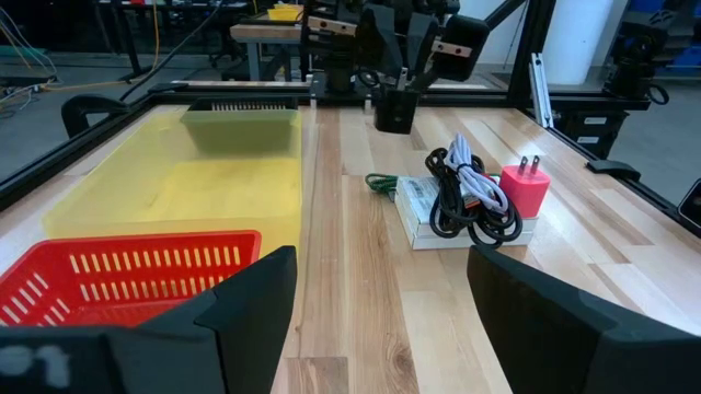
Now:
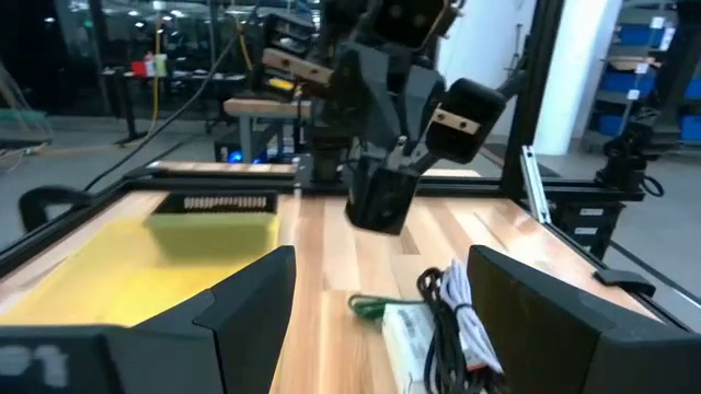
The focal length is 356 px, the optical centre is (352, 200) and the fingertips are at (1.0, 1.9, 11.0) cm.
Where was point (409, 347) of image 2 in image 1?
[417, 203]
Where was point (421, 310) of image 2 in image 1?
[428, 180]
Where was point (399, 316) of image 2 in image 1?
[409, 184]
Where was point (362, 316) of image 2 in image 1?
[377, 191]
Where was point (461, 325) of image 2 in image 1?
[462, 179]
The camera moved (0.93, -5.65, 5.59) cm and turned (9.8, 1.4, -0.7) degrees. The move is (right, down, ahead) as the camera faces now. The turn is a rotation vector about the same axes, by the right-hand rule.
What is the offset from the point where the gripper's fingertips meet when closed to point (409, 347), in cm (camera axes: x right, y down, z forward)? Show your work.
Match in image 1: (417, 203)
Lens distortion: small
With the camera's turn undone = (417, 203) rotated by (-9.8, -1.4, 0.7) degrees = (409, 265)
Parallax in y = 265 - 347 = -82 px
Pixels from centre = 265 - 200 = 65 px
Depth = (focal length · move down - pixels from centre · move ahead) / parallax = (356 · (-5.65) - 65 · 5.59) / (-82) = (-2011.4 - 363.35) / (-82) = -2374.75 / (-82) = 29.0 cm
Right of the camera ≈ 4.6 cm
Down from the camera ≈ 12.1 cm
From the fingertips = (right, down, depth) - fingertips = (4.6, 12.1, 29.0) - (1.0, 1.9, 11.0) = (3.6, 10.2, 18.0) cm
Between the fingers? no
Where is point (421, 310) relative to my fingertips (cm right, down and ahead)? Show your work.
Match in image 1: (428, 180)
Lens distortion: small
With the camera's turn undone = (428, 180) rotated by (-9.8, -1.4, 0.7) degrees = (419, 242)
Parallax in y = 242 - 310 = -68 px
Pixels from centre = 242 - 200 = 42 px
Depth = (focal length · move down - pixels from centre · move ahead) / parallax = (356 · (-5.65) - 42 · 5.59) / (-68) = (-2011.4 - 234.78) / (-68) = -2246.18 / (-68) = 33.0 cm
Right of the camera = (x - centre x) · depth / focal length = (421 - 352) · 33.0 / 356 = 6.4 cm
Down from the camera = (y - centre y) · depth / focal length = (310 - 200) · 33.0 / 356 = 10.2 cm
From the fingertips = (right, down, depth) - fingertips = (6.4, 10.2, 33.0) - (1.0, 1.9, 11.0) = (5.4, 8.3, 22.0) cm
Between the fingers? no
